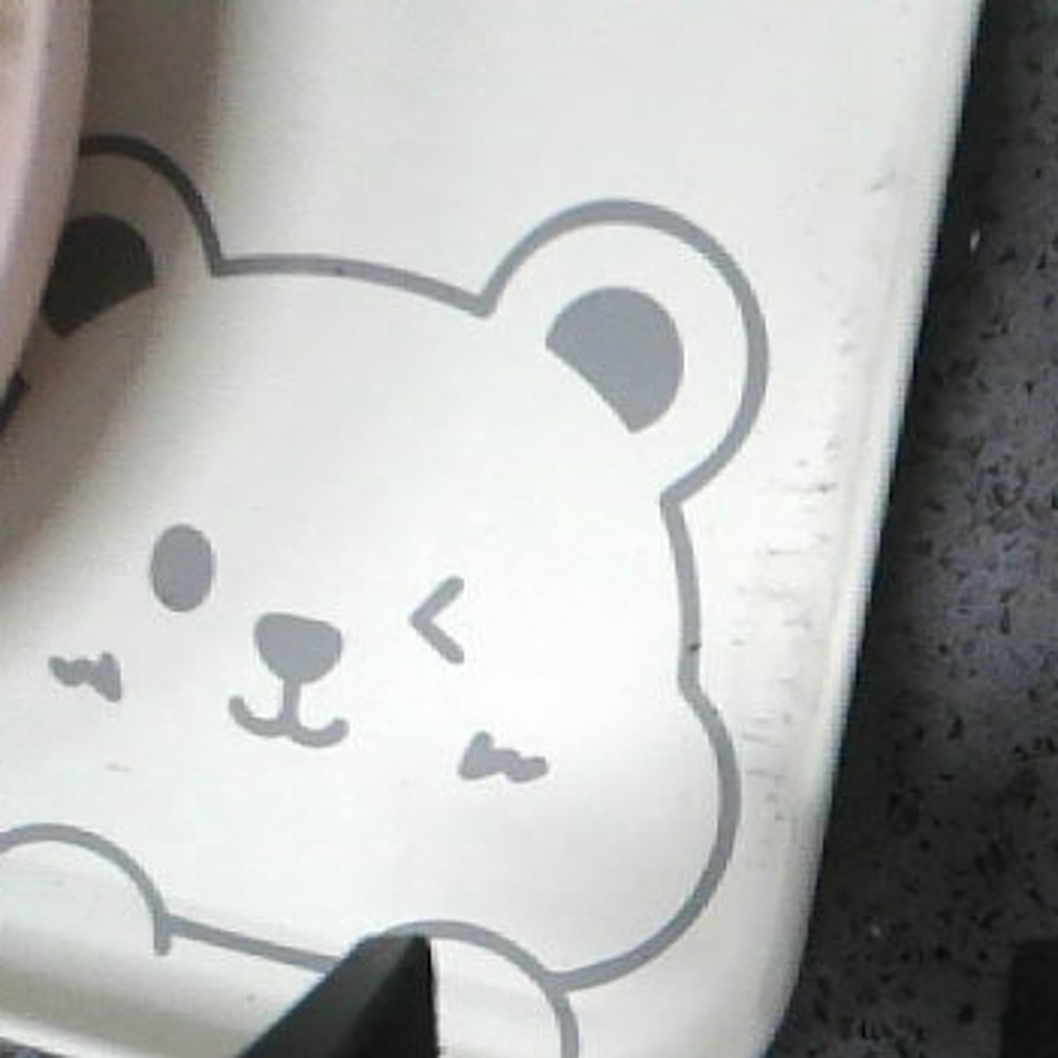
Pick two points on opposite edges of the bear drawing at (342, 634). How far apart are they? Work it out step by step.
True size: about 8.5 cm
Opposite edges: (259, 952), (435, 282)
Size in the image = sqrt((435 - 259)^2 + (952 - 282)^2) = 693 px
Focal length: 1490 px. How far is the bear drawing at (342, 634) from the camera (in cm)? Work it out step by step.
Distance = focal length * true size / size in the image = 1490 * 8.5 / 693 = 18.3 cm
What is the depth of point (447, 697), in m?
0.177
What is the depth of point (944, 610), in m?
0.165
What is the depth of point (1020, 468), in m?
0.163
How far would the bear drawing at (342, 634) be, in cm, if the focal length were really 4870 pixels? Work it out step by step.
Distance = focal length * true size / size in the image = 4870 * 8.5 / 693 = 59.7 cm
